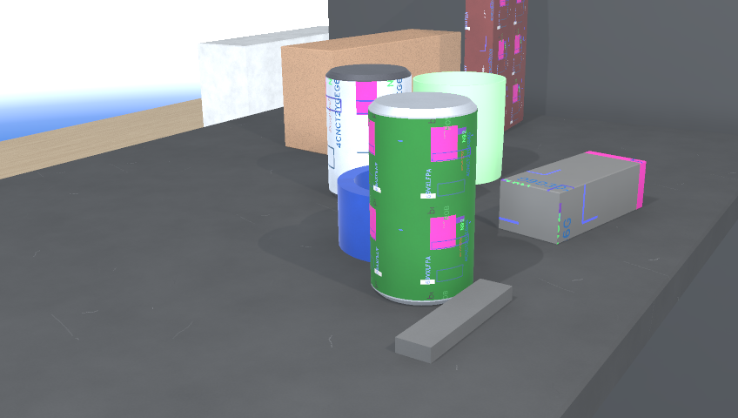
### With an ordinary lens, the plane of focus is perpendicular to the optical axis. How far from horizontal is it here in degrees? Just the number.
72

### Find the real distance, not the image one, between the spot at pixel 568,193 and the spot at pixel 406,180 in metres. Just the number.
0.17

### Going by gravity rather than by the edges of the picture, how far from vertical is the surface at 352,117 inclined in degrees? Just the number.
0

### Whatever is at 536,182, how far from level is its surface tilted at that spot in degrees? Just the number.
1

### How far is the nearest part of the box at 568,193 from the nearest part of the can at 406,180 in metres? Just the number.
0.09

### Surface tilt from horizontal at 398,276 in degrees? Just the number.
90

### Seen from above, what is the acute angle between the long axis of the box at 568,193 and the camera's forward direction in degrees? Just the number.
46

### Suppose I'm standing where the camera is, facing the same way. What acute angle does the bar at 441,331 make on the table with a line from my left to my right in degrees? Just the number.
55

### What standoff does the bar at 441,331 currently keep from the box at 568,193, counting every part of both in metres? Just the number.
0.11

